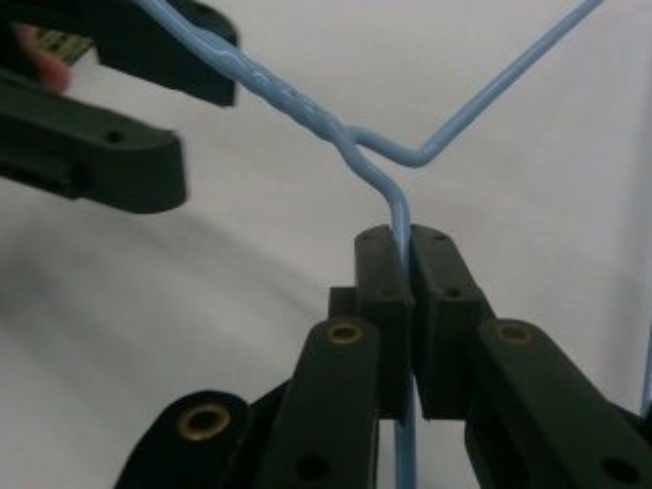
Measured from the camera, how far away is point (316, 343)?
6.8 centimetres

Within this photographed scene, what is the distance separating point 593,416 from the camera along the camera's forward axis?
50 mm

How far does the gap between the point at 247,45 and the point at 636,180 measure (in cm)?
21.6

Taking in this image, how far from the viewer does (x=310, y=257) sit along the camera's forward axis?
193 millimetres

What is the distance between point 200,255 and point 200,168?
2.00 inches

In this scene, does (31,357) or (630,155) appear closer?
(630,155)

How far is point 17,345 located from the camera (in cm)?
21.4

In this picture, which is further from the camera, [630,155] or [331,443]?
[630,155]

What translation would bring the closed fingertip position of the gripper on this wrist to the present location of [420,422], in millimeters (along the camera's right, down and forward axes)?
(16, 56, 40)

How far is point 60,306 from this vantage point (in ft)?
0.713

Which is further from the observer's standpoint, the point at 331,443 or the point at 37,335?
the point at 37,335

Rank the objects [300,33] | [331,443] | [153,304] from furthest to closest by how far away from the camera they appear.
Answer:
[300,33] > [153,304] > [331,443]

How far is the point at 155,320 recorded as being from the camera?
20.0cm

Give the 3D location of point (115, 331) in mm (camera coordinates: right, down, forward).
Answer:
(-93, 39, 204)

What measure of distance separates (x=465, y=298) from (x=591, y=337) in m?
0.107

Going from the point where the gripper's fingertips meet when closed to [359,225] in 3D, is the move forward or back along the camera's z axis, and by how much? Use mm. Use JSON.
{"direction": "forward", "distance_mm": 82}

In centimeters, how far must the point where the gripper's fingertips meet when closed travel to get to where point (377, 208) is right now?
8.6

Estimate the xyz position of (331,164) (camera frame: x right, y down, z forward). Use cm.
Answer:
(0.3, -3.8, 21.1)

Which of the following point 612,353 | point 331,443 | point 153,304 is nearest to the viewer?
point 331,443

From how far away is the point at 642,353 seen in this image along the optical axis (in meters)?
0.143

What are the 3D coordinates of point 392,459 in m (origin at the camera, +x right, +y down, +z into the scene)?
(0.022, 0.072, 0.147)

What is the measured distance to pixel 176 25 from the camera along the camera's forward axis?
0.386 ft

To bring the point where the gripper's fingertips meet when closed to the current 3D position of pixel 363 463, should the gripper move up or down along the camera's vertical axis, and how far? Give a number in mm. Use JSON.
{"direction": "down", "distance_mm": 17}

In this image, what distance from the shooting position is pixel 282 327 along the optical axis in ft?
0.601

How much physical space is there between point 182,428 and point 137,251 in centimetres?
18.2

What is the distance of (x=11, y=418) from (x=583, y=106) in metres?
0.284

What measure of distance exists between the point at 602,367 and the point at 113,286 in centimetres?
20.7
